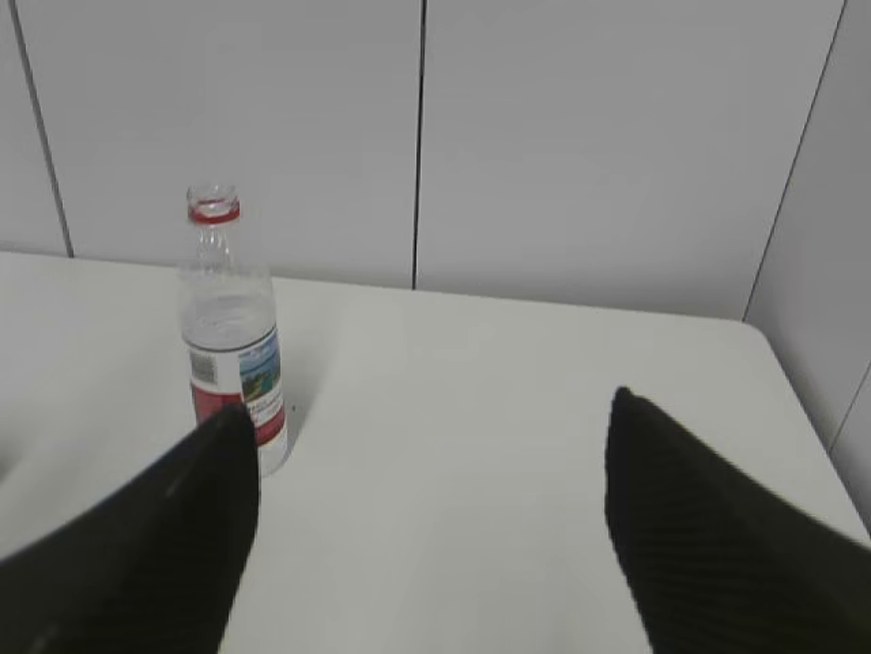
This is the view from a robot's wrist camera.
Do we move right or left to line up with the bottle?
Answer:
left
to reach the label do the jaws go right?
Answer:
no
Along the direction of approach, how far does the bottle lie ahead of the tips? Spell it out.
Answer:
twenty-nine centimetres
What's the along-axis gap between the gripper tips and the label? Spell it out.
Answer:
twenty-eight centimetres
